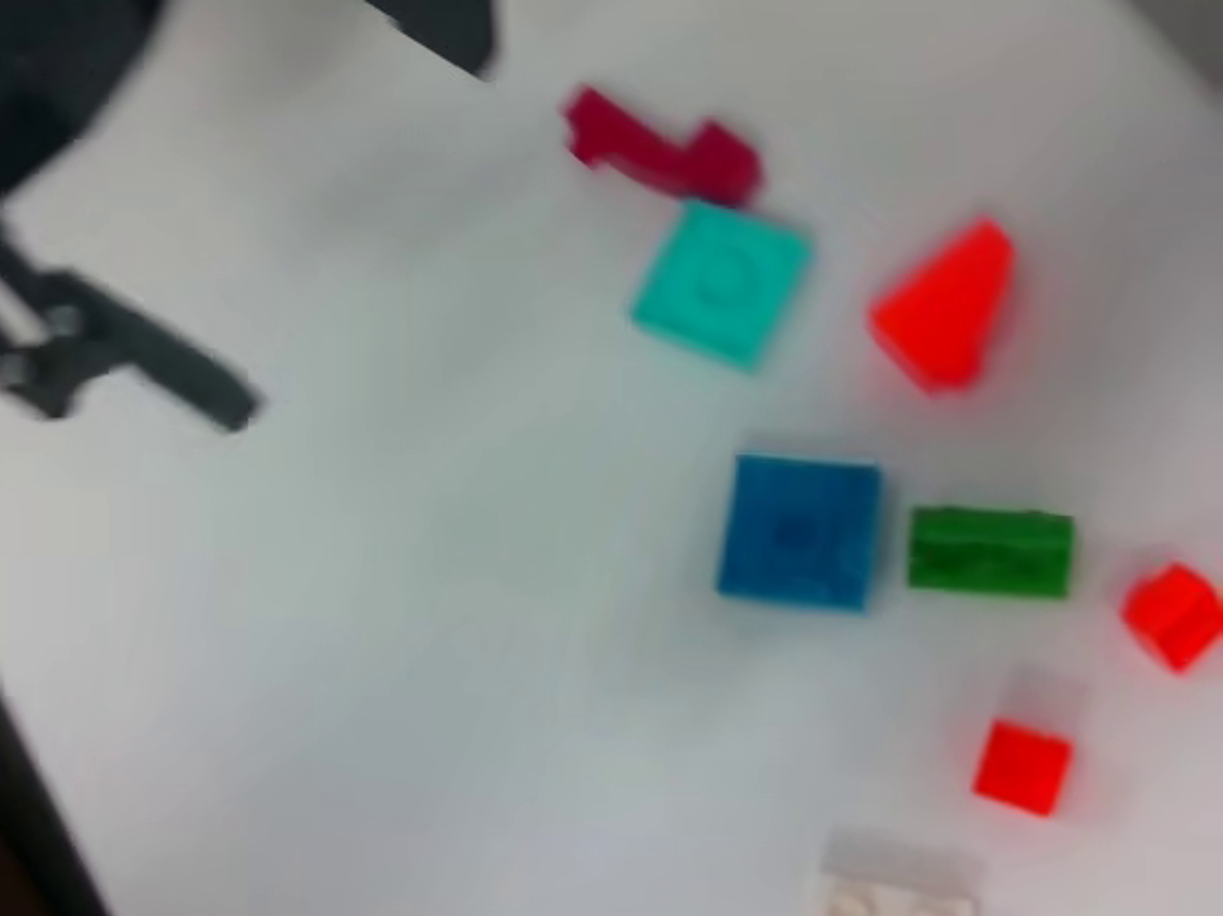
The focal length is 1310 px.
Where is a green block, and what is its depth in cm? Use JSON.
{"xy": [965, 549], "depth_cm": 27.5}
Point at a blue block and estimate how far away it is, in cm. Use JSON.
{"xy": [804, 516], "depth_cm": 28.6}
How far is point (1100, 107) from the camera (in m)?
0.297
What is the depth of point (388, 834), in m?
0.306
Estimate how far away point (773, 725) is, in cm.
28.7
